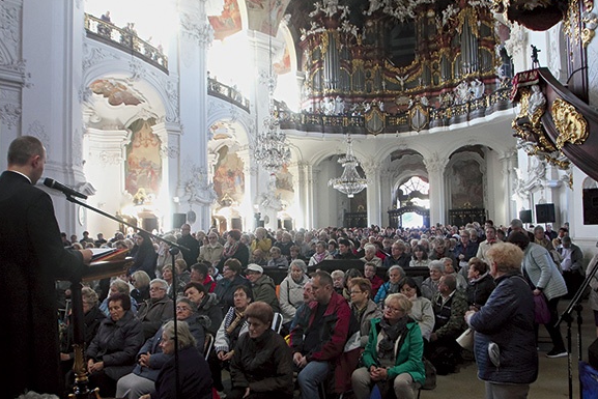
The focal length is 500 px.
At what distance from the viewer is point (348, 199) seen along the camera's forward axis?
28928mm

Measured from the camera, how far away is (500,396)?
314 cm

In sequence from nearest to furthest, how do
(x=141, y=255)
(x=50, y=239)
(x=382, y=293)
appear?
(x=50, y=239) → (x=382, y=293) → (x=141, y=255)

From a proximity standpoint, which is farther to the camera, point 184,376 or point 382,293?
point 382,293

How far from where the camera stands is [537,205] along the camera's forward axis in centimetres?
1132

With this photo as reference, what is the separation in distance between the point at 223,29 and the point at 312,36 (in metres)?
6.75

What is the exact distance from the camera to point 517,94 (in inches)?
292

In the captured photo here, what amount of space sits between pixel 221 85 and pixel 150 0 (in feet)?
12.0

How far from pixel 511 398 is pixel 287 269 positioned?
4855mm

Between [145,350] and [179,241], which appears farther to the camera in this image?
[179,241]

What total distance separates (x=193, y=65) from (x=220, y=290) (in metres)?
11.2

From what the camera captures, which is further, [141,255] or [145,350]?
[141,255]

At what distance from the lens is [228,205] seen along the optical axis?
2154 cm

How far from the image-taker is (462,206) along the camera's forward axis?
1071 inches

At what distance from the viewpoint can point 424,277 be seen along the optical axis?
694cm

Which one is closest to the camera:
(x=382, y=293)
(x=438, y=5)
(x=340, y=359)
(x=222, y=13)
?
(x=340, y=359)

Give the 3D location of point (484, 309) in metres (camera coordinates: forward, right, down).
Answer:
(3.14, 1.17, 0.70)

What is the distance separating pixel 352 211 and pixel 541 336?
21855 millimetres

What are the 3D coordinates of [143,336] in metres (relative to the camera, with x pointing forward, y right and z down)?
(4.67, -1.46, 1.29)

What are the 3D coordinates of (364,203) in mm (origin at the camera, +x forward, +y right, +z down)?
(28535, 3757, 238)

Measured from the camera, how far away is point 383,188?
28.4 meters

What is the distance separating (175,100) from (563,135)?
1125 cm

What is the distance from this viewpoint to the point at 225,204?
70.6 feet
